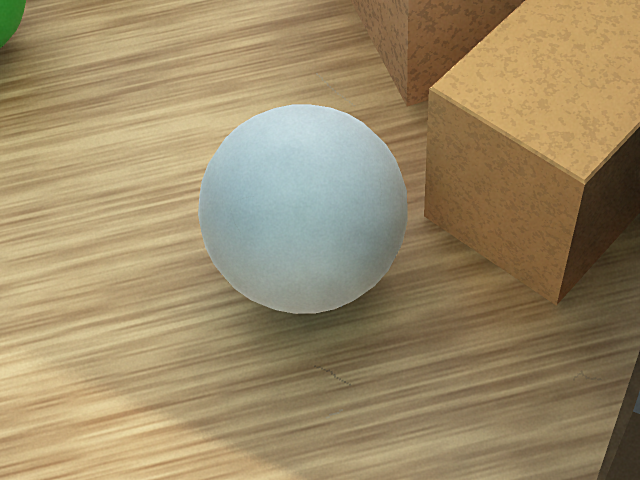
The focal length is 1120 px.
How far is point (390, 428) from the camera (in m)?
0.35
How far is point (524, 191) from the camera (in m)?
0.34
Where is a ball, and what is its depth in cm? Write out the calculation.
Position in the image: (303, 208)
Opposite edges: (302, 104), (302, 313)
Size in the image = 313 - 104 = 209 px
Actual size: about 6.5 cm
Distance from the camera = focal length * actual size / size in the image = 1120 * 6.5 / 209 = 34.8 cm
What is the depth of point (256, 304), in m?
0.38
